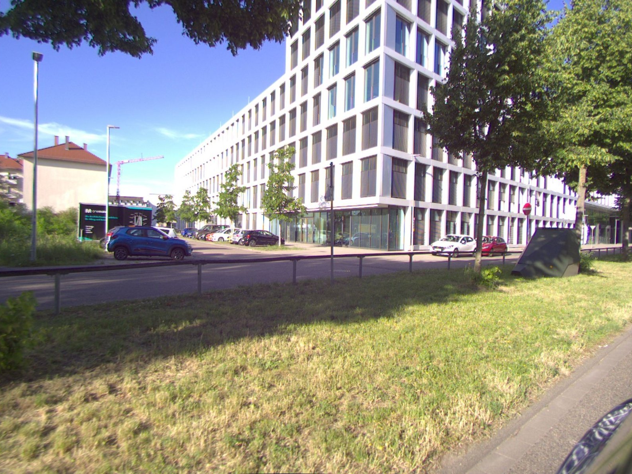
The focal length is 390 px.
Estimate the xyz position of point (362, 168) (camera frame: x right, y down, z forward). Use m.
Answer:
(3.47, -5.01, 30.21)

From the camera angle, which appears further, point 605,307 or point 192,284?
point 192,284

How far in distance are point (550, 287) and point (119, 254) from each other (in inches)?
613

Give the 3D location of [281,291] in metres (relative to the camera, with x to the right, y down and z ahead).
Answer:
(-0.71, 1.08, 7.99)

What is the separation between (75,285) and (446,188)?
31.1 metres

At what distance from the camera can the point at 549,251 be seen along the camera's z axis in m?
13.8

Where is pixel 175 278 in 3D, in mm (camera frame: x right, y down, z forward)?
(-3915, 1113, 10636)

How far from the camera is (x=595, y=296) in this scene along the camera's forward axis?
9.03 metres

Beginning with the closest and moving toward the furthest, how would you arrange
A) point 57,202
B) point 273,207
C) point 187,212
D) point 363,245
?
point 273,207, point 363,245, point 187,212, point 57,202

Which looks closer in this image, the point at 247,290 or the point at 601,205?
the point at 247,290

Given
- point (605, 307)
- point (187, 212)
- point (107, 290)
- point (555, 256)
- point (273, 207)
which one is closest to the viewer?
point (605, 307)

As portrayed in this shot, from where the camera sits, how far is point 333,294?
7968mm

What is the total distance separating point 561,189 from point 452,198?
2914 cm

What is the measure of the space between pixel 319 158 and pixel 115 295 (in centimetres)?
2941

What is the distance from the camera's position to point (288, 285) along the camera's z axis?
8.74 meters

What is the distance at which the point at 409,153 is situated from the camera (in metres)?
30.1

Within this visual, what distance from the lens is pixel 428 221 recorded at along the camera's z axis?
3242cm

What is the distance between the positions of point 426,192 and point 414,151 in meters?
3.61

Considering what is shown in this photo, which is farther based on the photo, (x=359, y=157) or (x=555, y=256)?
(x=359, y=157)

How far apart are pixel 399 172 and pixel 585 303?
22.7m

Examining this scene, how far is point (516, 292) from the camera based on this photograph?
921cm

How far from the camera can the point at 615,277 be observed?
13.5m

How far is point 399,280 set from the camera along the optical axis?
33.6 feet
